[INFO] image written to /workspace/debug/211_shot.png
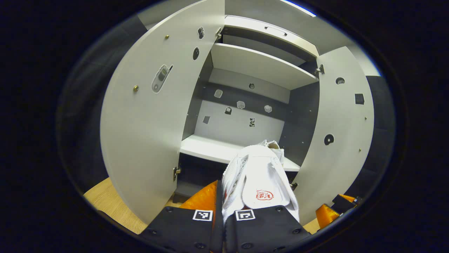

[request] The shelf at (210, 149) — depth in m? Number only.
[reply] 0.425
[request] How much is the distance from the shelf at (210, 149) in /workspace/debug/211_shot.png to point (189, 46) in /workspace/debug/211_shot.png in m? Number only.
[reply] 0.387
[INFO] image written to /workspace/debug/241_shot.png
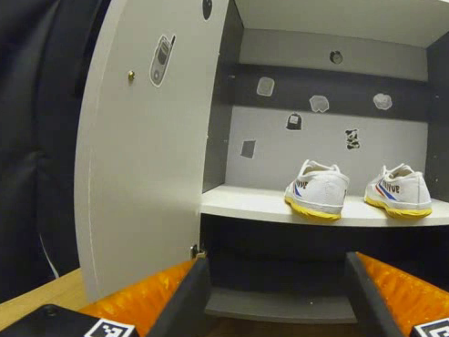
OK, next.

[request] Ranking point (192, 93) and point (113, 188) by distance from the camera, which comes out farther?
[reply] point (192, 93)
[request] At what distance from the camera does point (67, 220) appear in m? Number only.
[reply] 0.963
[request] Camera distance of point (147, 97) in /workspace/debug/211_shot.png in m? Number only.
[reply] 0.127
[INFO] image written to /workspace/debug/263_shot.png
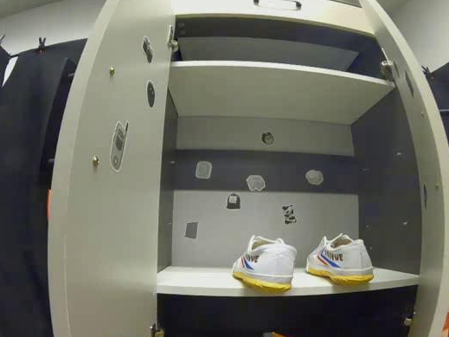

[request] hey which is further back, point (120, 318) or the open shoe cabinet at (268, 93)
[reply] open shoe cabinet at (268, 93)
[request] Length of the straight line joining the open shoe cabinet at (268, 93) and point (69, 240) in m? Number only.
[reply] 0.582
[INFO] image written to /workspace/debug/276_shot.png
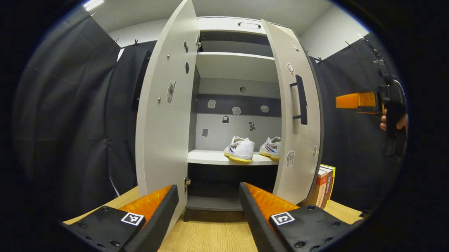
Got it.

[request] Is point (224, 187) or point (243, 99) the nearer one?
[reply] point (224, 187)
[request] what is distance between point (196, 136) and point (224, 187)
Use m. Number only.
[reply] 0.341
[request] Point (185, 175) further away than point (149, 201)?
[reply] yes
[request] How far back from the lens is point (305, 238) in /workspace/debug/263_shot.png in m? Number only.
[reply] 0.694
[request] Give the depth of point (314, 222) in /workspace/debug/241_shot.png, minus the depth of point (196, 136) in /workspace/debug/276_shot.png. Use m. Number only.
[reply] -0.303
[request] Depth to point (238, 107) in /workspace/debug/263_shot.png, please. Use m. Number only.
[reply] 0.720
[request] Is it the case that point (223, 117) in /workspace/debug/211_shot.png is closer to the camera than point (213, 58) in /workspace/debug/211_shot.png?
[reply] no
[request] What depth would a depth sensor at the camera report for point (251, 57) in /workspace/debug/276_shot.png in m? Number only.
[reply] 0.480
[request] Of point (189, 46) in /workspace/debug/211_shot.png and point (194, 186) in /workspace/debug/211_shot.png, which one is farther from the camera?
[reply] point (194, 186) in /workspace/debug/211_shot.png
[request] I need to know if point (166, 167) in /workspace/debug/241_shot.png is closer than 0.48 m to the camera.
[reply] yes
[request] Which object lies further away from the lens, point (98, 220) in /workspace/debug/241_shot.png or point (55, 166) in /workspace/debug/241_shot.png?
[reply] point (55, 166) in /workspace/debug/241_shot.png
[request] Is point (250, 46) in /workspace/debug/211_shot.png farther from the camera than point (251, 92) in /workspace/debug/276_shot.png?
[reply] no
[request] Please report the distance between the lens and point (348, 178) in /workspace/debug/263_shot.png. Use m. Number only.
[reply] 0.735
